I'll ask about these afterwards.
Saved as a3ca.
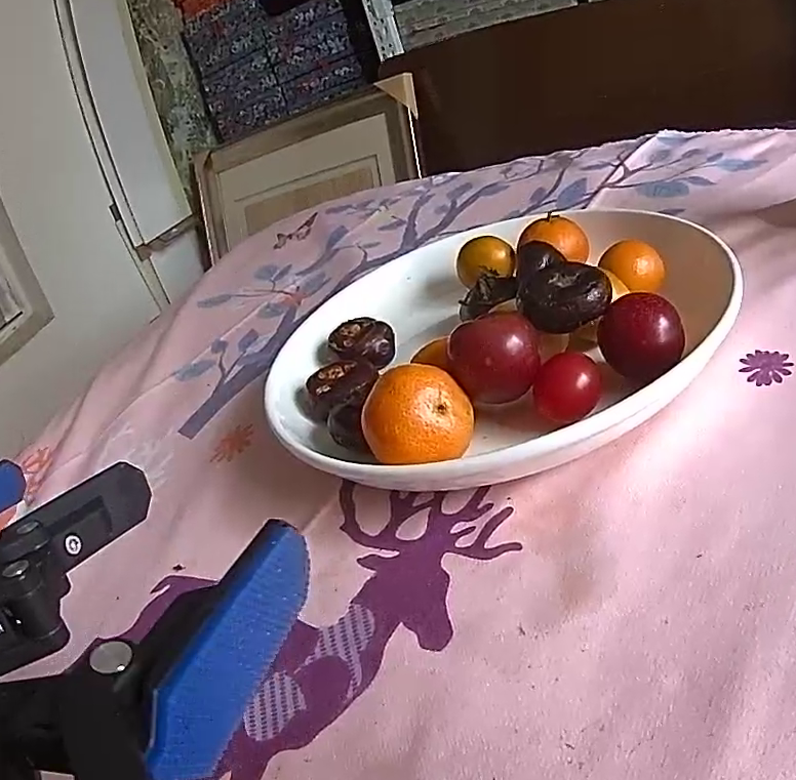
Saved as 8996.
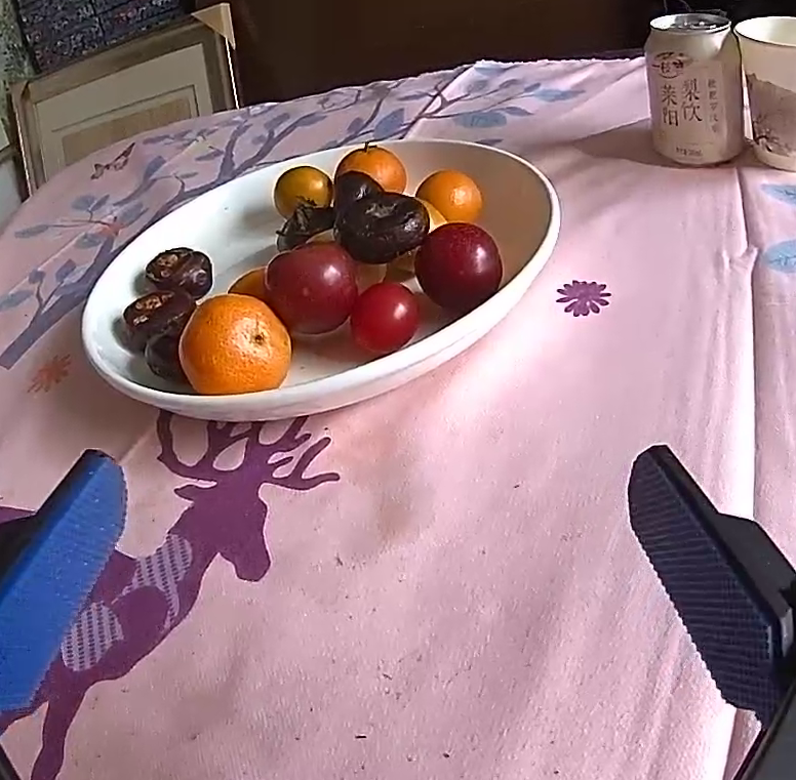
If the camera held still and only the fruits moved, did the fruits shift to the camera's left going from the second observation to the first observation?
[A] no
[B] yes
[A] no
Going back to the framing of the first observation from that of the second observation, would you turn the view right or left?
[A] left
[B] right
[A] left
